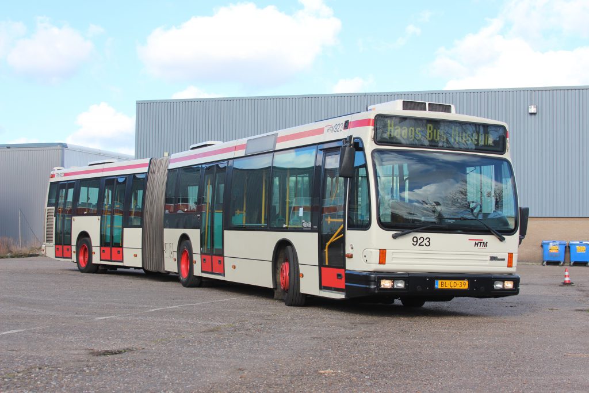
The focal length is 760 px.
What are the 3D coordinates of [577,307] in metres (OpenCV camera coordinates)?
(4.90, 1.92, 13.19)

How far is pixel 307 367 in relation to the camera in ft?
23.4

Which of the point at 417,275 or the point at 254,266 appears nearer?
the point at 417,275

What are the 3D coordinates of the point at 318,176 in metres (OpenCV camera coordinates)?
(0.38, -0.31, 12.01)

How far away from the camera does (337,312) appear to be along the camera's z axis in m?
11.8

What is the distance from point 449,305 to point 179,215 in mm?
7021

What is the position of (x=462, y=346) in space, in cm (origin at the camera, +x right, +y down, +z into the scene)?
(186, 166, 840)

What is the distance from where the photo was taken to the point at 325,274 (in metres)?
11.6

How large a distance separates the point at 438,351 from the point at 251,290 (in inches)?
341

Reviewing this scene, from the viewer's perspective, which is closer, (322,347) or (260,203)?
(322,347)

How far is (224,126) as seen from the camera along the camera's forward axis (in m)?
38.4

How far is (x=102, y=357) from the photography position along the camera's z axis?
7.60 metres

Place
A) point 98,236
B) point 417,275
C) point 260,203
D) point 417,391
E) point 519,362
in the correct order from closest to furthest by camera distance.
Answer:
point 417,391
point 519,362
point 417,275
point 260,203
point 98,236

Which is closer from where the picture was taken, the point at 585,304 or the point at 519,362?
the point at 519,362

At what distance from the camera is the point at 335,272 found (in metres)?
11.3

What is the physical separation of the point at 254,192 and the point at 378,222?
410 cm

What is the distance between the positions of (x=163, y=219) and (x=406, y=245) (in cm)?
929

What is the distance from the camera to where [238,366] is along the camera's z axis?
283 inches

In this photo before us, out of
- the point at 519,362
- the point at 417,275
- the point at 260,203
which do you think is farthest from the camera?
the point at 260,203

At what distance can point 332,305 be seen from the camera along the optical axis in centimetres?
1288

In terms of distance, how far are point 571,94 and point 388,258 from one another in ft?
89.0

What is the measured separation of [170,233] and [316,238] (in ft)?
23.2

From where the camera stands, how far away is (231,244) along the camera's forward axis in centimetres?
1499
